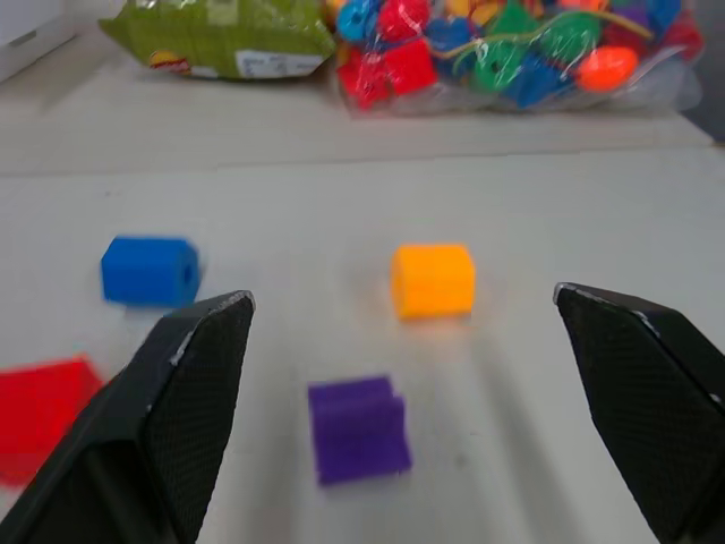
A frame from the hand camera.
Query: what is distance of the spot at pixel 22,98 to the camera
I need it in cm. Round it. Number only.
Result: 33
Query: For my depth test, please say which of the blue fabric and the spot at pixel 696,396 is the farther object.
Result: no blue fabric in this image
